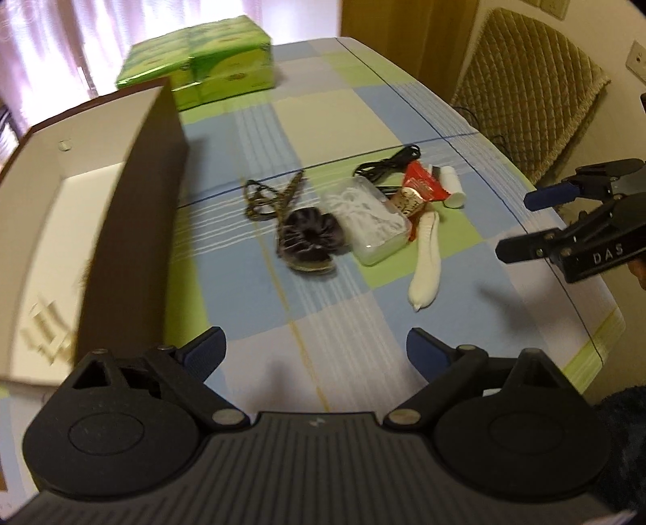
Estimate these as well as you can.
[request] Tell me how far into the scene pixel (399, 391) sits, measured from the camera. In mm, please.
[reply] Looking through the camera, pixel (399, 391) is about 216 millimetres away.
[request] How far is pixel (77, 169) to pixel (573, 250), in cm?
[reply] Measured point to point, pixel (77, 169) and pixel (573, 250) are 58.0 centimetres apart.
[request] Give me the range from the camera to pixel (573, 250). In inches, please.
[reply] Looking through the camera, pixel (573, 250) is about 5.4 inches away.
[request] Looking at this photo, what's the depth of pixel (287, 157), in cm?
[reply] The range from the camera to pixel (287, 157) is 36.0 centimetres.
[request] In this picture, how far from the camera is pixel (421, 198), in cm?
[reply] Along the camera's viewing axis, pixel (421, 198) is 27.5 centimetres out.
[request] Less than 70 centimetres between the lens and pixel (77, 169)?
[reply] Yes
